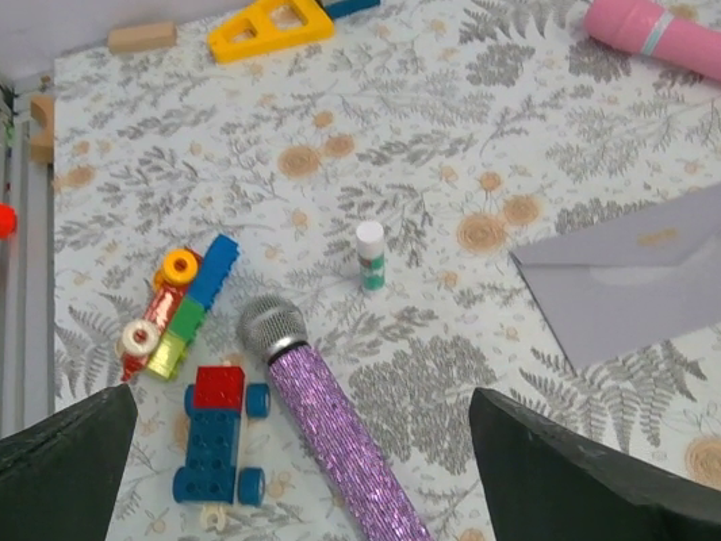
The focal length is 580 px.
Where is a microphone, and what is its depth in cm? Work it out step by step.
Location: (271, 327)
Edges: (318, 460), (366, 430)
Size in pixels = sqrt((366 - 318)^2 + (460 - 430)^2) = 57 px
Physical size: about 3.8 cm
Distance = focal length * physical size / size in pixels = 580 * 3.8 / 57 = 38.7 cm
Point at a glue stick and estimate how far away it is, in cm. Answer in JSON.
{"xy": [371, 233], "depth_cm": 40.6}
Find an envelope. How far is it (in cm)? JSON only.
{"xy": [713, 254], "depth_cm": 44.7}
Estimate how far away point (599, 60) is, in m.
0.550
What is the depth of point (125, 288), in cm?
51.4
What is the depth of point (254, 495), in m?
0.402
